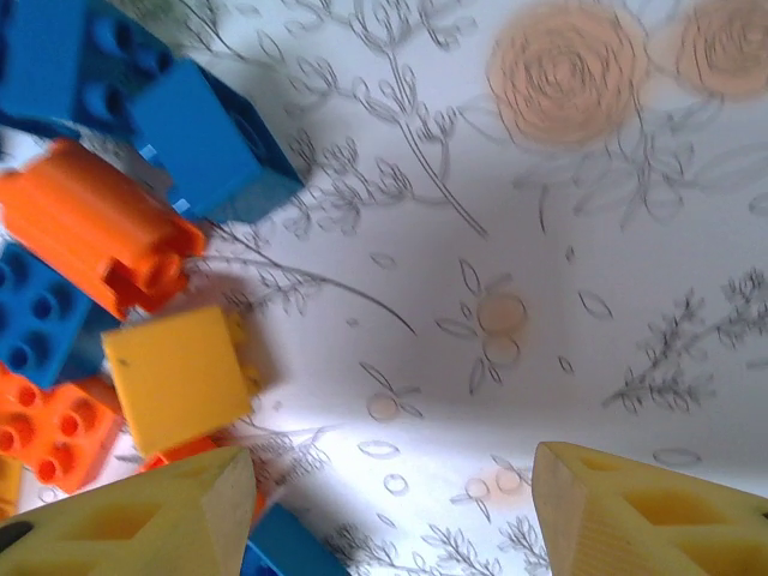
Prompt: In image coordinates, must the blue brick at (201,131) move up or down to reach the yellow brick at (180,381)?
Response: Down.

Prompt: are my fingertips right of the blue brick at (201,131)? True or false?
Response: True.

Prompt: For avoiding the yellow brick at (180,381), which lateral direction is correct for the gripper?
Response: Right.

